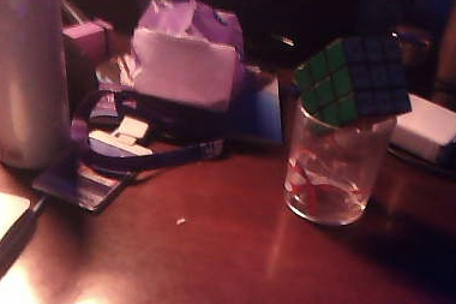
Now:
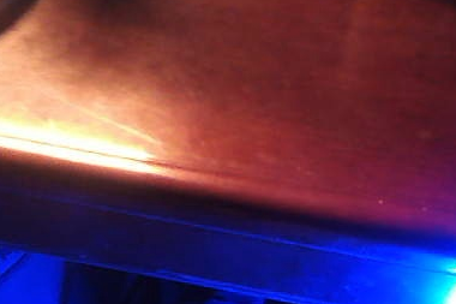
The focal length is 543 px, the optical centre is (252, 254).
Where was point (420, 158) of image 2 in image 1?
out of view
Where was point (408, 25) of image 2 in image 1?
[310, 266]
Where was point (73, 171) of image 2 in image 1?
out of view
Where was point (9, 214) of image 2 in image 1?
out of view
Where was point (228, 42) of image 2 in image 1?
[174, 286]
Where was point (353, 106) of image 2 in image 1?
out of view
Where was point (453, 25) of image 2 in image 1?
[343, 266]
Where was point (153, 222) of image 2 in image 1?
out of view
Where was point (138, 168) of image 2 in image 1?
out of view
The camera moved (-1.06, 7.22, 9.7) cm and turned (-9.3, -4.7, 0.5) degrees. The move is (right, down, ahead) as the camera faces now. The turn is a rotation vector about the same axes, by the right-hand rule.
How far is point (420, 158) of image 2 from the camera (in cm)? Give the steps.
Match in image 1: out of view, so can't triangulate
Depth by eye ≈ 24.1 cm
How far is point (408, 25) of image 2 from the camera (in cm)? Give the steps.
Match in image 1: (310, 266)
Lens distortion: small
With the camera's turn undone = (310, 266) rotated by (9.3, 4.7, -0.5) degrees = (356, 176)
Parallax in y = 176 - 25 = 151 px
Pixels from centre = 176 - 254 = -78 px
Depth = (focal length × move down - pixels from centre × move ahead) / parallax = (543 × 7.22 - (-78) × 9.7) / 151 = (3920.46 - (-756.6)) / 151 = 4677.06 / 151 = 31.0 cm
